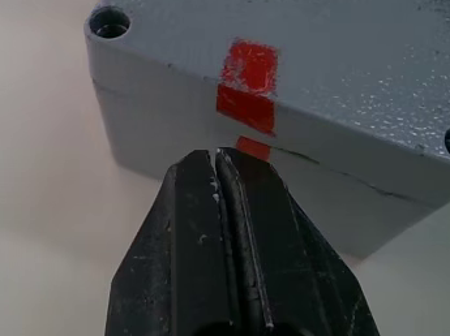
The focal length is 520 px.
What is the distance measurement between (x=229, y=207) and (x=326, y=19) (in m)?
0.04

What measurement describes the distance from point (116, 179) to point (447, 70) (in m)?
0.07

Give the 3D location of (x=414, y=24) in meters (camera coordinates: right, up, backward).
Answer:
(0.033, 0.025, -0.093)

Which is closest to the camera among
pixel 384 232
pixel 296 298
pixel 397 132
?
pixel 296 298

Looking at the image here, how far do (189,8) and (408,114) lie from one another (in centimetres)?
4.0

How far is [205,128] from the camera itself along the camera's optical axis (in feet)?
0.30

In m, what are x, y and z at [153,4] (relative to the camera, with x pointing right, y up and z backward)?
(-0.013, 0.029, -0.087)

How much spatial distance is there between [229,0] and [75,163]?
0.194 ft

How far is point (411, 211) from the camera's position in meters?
0.10

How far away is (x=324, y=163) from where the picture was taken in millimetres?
89

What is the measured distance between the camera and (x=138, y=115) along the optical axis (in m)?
0.10

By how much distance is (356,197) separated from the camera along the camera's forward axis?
0.317 ft

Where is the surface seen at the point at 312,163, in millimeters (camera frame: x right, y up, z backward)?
(15, 1, -91)

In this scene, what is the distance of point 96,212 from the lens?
0.396ft

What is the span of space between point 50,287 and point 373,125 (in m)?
0.08

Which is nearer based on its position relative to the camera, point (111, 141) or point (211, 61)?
point (211, 61)

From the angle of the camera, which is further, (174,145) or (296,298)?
(174,145)

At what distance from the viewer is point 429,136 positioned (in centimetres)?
8.2

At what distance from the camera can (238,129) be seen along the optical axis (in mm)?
89

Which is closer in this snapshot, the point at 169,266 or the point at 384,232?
the point at 169,266

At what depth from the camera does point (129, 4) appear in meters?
0.09

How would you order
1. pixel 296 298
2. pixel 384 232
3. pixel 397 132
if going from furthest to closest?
pixel 384 232
pixel 397 132
pixel 296 298
